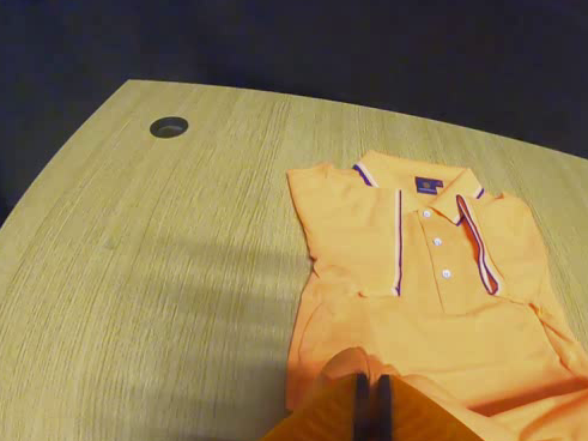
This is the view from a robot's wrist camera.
Q1. What depth would a depth sensor at the camera report for the orange polo shirt @ (431, 312)?
A1. ~37.6cm

Q2. What's the z-distance of point (461, 306) from the camera?
A2. ~38.4cm

Q3. What is the range offset of point (553, 106) behind point (163, 185)?
A3. ~8.1cm

Q4. What's the z-distance of point (429, 356) from the camera?
A4. ~33.6cm

Q5. Please compare point (195, 147) and point (313, 119) and say which is nearer to the camera.
A5. Point (195, 147)

